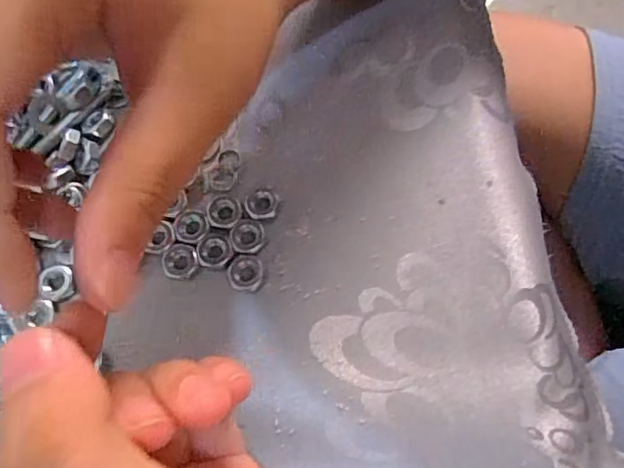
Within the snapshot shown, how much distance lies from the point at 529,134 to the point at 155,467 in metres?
0.359

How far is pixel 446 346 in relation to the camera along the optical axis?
19.8 cm

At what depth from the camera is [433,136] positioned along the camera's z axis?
22.4cm

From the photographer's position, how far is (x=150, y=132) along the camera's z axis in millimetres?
123

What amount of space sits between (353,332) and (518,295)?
2.48 inches

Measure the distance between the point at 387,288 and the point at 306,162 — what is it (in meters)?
0.061

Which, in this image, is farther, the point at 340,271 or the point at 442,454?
the point at 340,271

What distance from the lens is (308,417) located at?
18.9cm

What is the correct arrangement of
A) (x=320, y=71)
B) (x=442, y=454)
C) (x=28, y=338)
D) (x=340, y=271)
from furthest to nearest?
(x=320, y=71)
(x=340, y=271)
(x=442, y=454)
(x=28, y=338)

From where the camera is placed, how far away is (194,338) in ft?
0.655

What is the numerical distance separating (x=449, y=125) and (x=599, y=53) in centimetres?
25.8

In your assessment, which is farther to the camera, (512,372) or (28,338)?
(512,372)

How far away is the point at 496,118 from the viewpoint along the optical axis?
228 millimetres

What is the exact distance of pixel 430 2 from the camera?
0.812ft

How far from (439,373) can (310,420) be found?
49 millimetres

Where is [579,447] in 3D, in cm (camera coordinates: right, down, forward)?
(9.2, 7.4, 18.8)

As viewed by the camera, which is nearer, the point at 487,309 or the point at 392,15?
the point at 487,309

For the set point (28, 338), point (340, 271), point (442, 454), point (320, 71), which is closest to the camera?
point (28, 338)

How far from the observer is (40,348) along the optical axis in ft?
0.352

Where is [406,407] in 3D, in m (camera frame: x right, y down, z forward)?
(0.033, 0.060, 0.190)

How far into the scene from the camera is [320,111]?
0.229 metres

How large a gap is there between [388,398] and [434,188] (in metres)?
0.083

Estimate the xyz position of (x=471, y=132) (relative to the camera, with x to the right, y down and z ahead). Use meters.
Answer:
(0.065, -0.042, 0.224)
